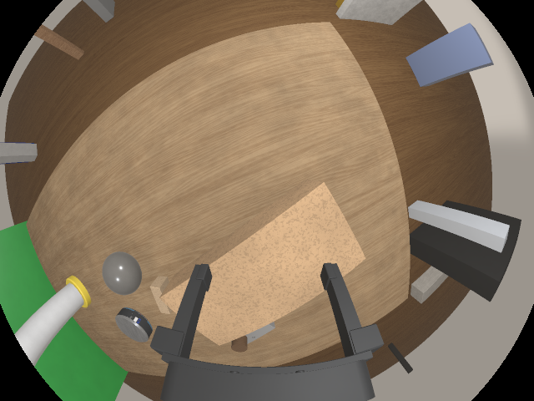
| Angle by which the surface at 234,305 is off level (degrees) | 0 |
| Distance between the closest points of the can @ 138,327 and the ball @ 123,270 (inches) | 3.5 |
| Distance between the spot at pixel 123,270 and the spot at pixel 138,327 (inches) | 6.4 |
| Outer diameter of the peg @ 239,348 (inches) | 1.1 |
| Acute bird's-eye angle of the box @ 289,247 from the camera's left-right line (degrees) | 36 |
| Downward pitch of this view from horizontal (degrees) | 79 |
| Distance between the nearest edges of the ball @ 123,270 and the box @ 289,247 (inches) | 2.0 |
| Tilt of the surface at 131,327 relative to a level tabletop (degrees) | 1 |
